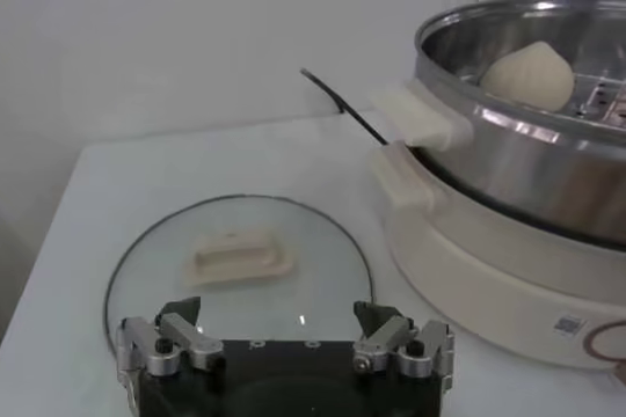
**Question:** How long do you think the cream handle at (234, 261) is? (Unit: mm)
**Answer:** ~99 millimeters.

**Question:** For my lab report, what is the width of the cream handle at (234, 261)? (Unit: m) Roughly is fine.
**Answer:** ~0.05 meters.

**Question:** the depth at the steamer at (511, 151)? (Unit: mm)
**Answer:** ~251 millimeters.

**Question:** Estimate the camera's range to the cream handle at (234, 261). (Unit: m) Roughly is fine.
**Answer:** ~0.40 meters.

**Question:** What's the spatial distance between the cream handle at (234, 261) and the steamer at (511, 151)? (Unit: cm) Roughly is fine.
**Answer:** ~26 centimeters.

